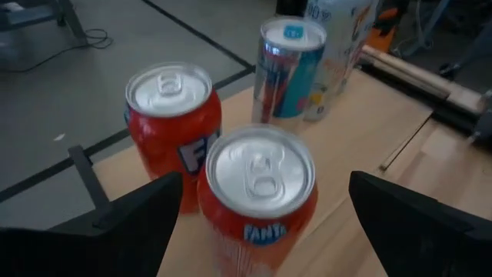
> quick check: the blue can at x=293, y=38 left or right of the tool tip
right
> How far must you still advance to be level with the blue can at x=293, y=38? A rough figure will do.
11 centimetres
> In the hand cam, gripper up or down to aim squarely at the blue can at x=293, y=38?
up
